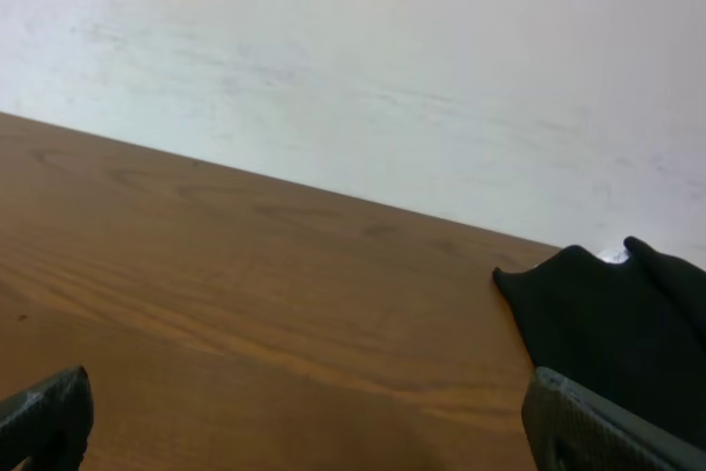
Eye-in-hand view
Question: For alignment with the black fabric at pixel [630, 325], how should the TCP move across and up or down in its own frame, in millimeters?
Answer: 285 mm right and 155 mm down.

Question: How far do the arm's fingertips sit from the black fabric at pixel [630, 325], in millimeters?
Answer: 410 mm.

